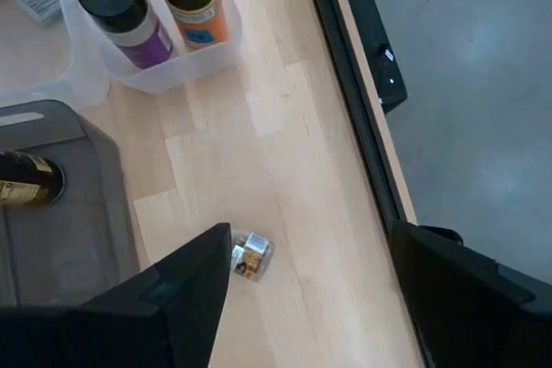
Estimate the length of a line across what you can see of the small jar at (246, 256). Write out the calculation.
Real size ~ 4.0 cm
Opposite edges: (241, 275), (253, 233)
Size in pixels = sqrt((253 - 241)**2 + (275 - 233)**2) = 44 px
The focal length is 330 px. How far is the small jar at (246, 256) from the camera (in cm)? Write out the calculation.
Distance from the camera = focal length * real size / size in pixels = 330 * 4.0 / 44 = 30.0 cm
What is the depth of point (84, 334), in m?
0.039
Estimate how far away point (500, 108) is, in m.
1.263
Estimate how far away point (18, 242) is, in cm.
33.5
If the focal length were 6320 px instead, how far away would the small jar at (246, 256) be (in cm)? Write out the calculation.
Distance from the camera = focal length * real size / size in pixels = 6320 * 4.0 / 44 = 574.5 cm
